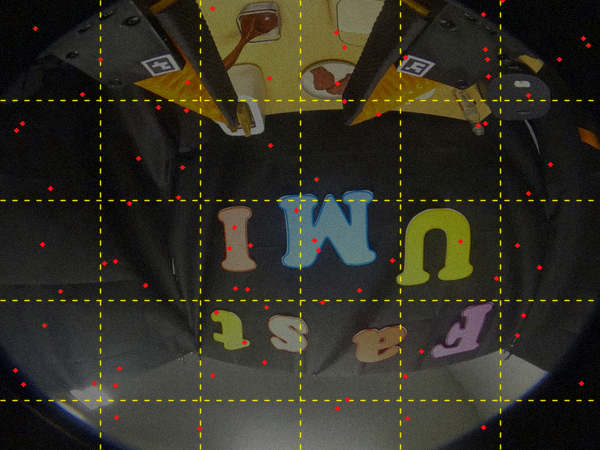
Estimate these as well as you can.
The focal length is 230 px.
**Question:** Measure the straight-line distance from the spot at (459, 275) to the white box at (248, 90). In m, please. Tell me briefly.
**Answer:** The distance is about 0.969 m.

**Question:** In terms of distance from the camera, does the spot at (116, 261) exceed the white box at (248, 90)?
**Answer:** yes

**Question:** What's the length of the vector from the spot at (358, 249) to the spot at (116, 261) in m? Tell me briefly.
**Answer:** Estimated: 0.962 m.

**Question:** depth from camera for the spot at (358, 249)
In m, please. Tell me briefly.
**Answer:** 0.772 m, roughly.

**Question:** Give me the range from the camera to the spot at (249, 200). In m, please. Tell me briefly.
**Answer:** The camera is 0.892 m from the spot at (249, 200).

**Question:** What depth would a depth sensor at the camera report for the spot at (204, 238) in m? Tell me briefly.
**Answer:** Looks like 0.967 m.

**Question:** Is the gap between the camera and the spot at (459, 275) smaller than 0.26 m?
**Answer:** no

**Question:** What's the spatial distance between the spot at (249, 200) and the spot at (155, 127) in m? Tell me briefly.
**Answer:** Best guess: 0.573 m.

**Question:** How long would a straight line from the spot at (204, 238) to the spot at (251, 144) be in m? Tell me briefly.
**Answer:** ~0.540 m

